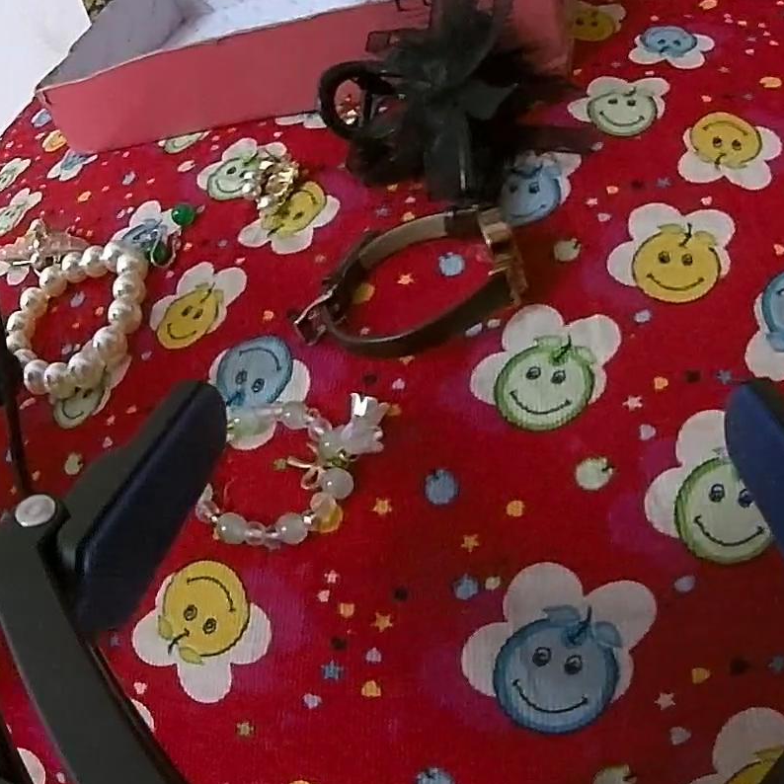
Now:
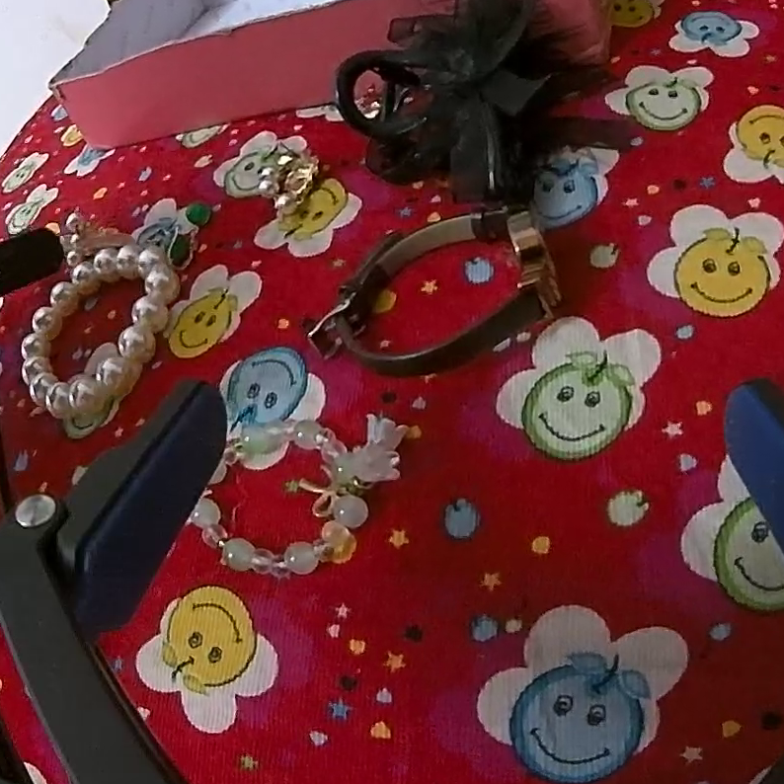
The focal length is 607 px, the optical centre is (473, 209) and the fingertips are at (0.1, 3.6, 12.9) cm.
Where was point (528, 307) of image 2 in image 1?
[497, 294]
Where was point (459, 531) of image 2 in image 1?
[439, 498]
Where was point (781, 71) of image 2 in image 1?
[734, 81]
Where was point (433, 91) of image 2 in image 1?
[409, 99]
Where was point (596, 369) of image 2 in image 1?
[561, 350]
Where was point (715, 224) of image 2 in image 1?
[669, 220]
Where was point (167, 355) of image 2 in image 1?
[156, 347]
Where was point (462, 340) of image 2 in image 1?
[437, 324]
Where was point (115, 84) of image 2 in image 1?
[99, 91]
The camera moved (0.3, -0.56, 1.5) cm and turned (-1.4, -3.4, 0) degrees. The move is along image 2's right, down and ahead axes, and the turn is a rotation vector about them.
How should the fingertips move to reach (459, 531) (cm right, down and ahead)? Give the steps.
Match in image 1: (439, 498)
Lens distortion: too large to triangulate
Depth by eye ≈ 12.3 cm
Right of the camera ≈ -0.3 cm
Down from the camera ≈ 7.3 cm
From the fingertips = (right, down, depth) - fingertips = (-0.3, 7.3, 12.3) - (0.1, 3.6, 12.9) = (-0.4, 3.7, -0.6) cm
Between the fingers? no
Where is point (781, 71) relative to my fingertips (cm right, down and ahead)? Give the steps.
Match in image 1: (734, 81)
Lens distortion: too large to triangulate
Depth by eye ≈ 20.5 cm
Right of the camera ≈ 11.7 cm
Down from the camera ≈ -5.2 cm
From the fingertips = (right, down, depth) - fingertips = (11.7, -5.2, 20.5) - (0.1, 3.6, 12.9) = (11.6, -8.8, 7.6) cm
Between the fingers? no
